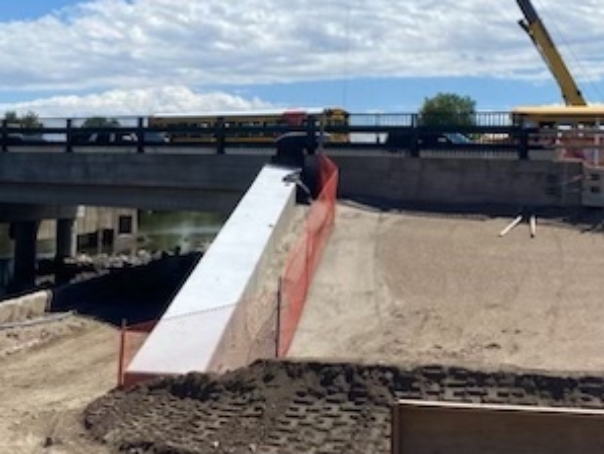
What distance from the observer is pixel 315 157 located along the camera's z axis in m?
21.8

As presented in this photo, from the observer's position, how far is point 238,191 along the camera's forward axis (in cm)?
2468

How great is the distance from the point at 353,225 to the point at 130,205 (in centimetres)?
936

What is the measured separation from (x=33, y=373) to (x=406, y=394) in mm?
6546

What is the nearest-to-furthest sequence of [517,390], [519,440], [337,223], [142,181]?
[519,440]
[517,390]
[337,223]
[142,181]

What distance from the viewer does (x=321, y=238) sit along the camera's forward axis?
1827 centimetres

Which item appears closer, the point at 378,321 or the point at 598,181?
the point at 378,321

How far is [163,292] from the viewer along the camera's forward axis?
84.4ft

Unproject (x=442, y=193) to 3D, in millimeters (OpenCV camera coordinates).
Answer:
(2962, -715, 22012)

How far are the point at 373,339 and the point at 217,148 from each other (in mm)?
12674

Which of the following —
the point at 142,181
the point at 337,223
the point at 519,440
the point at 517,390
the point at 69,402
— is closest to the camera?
the point at 519,440

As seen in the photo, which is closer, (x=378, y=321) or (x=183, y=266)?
(x=378, y=321)

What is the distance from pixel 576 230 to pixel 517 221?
3.71ft

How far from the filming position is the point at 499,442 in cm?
807

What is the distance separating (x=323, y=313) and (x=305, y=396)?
4.92 m

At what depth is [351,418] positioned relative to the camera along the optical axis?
9.54 metres

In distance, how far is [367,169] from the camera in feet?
74.2

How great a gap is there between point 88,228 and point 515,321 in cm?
4526

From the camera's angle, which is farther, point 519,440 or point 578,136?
point 578,136

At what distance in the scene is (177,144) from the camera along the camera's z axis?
27289 mm

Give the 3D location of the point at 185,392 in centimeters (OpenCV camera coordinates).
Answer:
(-114, 161, 1019)

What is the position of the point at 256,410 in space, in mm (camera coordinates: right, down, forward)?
(-427, 1689, 9704)

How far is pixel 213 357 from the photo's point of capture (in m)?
11.4
